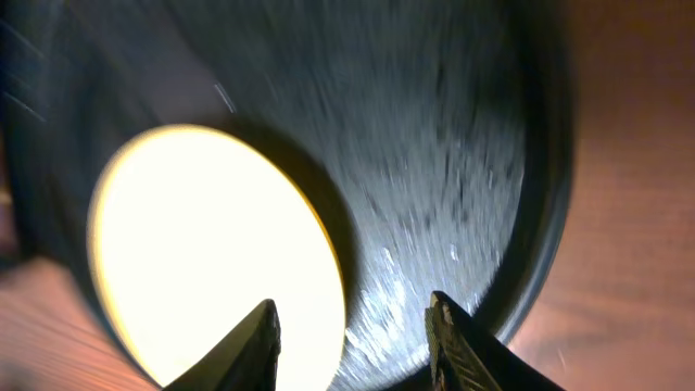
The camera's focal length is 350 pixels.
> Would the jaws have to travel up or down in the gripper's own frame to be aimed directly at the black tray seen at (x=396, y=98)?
up
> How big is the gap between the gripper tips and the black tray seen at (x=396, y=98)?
11.4 cm
